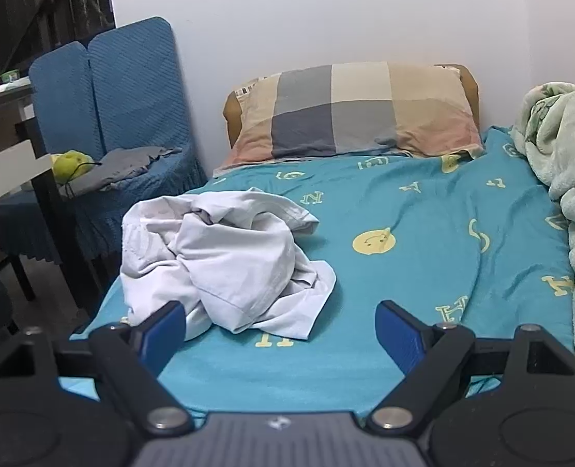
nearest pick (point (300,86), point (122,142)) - point (300,86)
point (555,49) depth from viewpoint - 91.4 cm
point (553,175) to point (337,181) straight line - 43.5 cm
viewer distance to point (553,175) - 54.1 cm
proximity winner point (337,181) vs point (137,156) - point (337,181)
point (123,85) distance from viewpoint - 128.9 cm
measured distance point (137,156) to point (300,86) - 57.3 cm
